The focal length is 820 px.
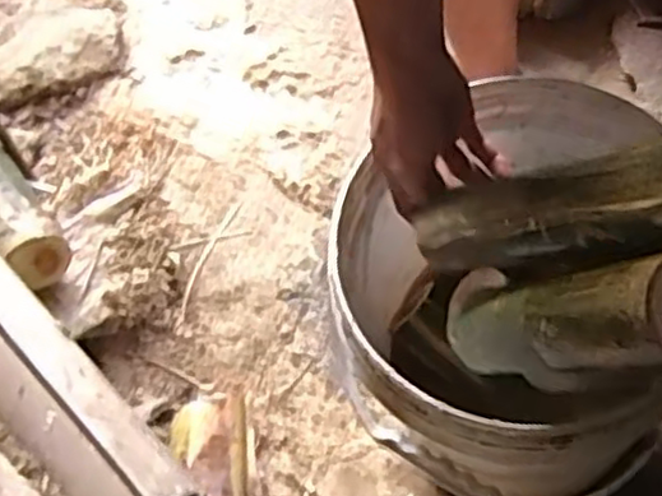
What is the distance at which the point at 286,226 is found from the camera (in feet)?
3.386

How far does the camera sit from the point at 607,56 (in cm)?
105.5

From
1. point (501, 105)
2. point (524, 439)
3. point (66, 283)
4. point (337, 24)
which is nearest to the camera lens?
point (524, 439)

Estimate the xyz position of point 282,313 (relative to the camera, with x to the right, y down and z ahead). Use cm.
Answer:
(-4.8, 7.2, 97.9)

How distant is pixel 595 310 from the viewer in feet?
1.360

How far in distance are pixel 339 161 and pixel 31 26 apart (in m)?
0.478

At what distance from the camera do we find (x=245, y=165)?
108.8cm

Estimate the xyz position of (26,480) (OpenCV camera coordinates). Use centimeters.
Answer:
(-15.8, 12.4, 50.4)

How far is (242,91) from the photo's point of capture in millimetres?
1165

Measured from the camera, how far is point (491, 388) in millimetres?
754

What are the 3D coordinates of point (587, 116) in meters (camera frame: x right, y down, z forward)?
(0.214, -0.110, 0.656)

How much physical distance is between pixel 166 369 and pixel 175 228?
0.538 feet

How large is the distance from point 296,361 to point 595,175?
0.579 m

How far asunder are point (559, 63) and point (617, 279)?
737 millimetres

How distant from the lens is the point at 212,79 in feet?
3.868

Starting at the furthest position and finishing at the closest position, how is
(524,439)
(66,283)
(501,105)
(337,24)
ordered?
(337,24) → (66,283) → (501,105) → (524,439)

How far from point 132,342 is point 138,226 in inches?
5.20

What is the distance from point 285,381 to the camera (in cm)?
95.2

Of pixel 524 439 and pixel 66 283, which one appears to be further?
pixel 66 283

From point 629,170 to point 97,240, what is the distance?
71.3 centimetres

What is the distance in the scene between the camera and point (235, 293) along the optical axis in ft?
3.247

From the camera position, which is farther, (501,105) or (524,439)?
(501,105)

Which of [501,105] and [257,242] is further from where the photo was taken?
[257,242]
